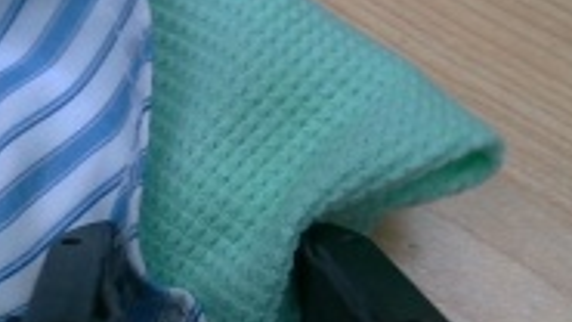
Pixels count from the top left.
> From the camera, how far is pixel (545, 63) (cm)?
14.1 cm
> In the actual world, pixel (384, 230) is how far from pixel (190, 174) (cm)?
4.1 cm
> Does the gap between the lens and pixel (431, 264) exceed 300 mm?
nope
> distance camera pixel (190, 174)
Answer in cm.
9.4 cm
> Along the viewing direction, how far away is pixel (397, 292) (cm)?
7.7 cm
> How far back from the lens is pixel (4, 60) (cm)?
9.8 cm
